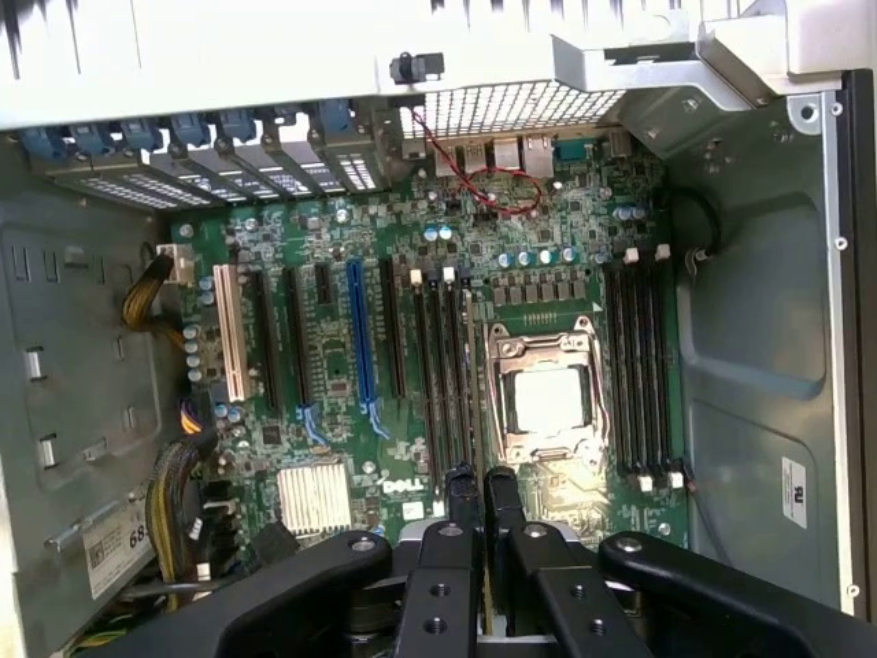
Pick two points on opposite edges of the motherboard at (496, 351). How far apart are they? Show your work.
Real size: about 31.5 cm
Endpoints: (189, 373), (675, 339)
Size in the image = sqrt((675 - 189)^2 + (373 - 339)^2) = 487 px
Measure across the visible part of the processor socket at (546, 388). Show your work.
Real size: about 8.1 cm
Endpoints: (541, 335), (553, 457)
Size in the image = sqrt((553 - 541)^2 + (457 - 335)^2) = 123 px
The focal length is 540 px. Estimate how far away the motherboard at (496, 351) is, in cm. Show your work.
Depth = focal length * real size / size in the image = 540 * 31.5 / 487 = 34.9 cm
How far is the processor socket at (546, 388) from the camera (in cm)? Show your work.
Depth = focal length * real size / size in the image = 540 * 8.1 / 123 = 35.6 cm
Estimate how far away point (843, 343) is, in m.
0.206
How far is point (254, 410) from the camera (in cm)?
35.2
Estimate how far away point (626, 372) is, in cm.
35.4
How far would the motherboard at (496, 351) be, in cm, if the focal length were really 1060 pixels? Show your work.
Depth = focal length * real size / size in the image = 1060 * 31.5 / 487 = 68.6 cm
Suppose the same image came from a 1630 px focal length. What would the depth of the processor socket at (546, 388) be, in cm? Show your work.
Depth = focal length * real size / size in the image = 1630 * 8.1 / 123 = 107.3 cm
